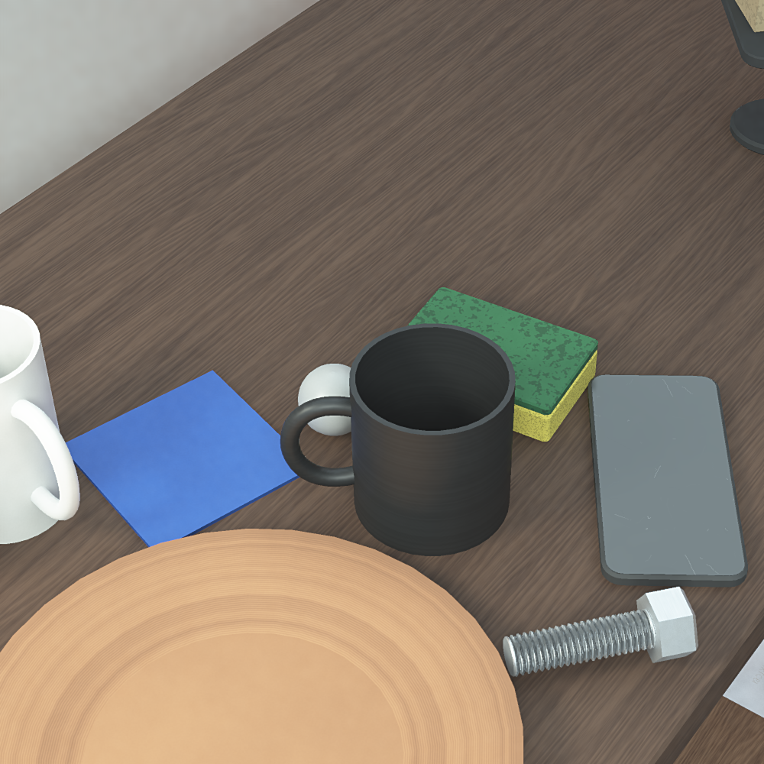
Input: How broad is the phone (millimetres)?
Output: 74
Input: Edge to edge, how wide is the tile at 182,460 (millimetres)?
Output: 100
Input: How far is the phone at 664,482 located from the mug at 27,437 (millimetres)?
Output: 332
